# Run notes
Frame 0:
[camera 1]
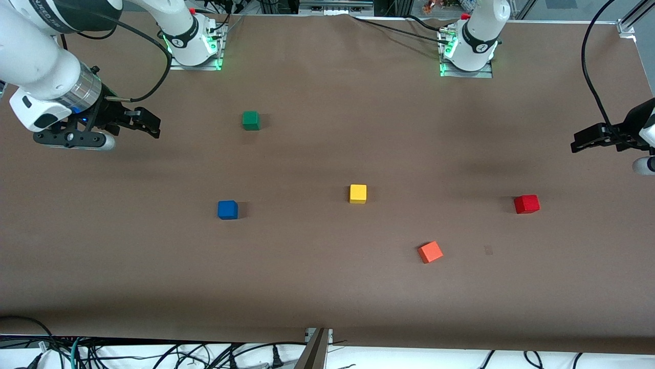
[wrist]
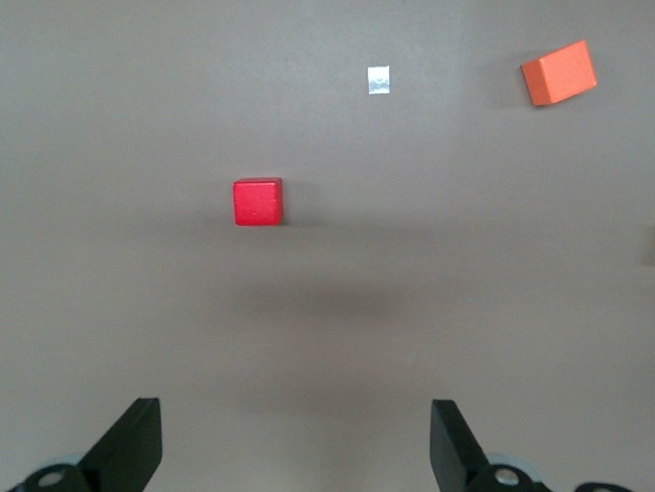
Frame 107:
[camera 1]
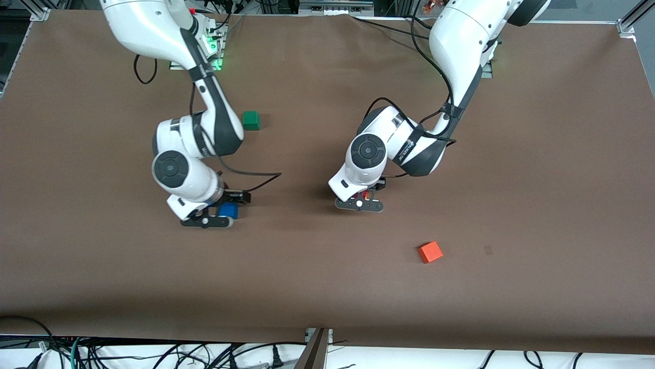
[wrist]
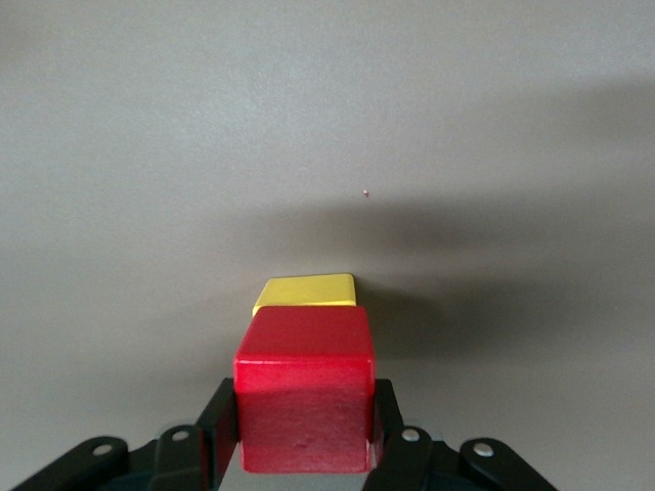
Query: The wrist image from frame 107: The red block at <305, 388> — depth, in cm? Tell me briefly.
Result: Roughly 14.2 cm.
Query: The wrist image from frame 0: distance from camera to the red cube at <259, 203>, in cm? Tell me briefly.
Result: 50.7 cm or so.
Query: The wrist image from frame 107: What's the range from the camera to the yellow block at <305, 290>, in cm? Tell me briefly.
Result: Maybe 20.9 cm.
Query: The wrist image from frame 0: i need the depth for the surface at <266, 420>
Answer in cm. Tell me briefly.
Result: Around 62.9 cm.
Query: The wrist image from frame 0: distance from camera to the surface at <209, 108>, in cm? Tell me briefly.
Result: 52.7 cm, roughly.
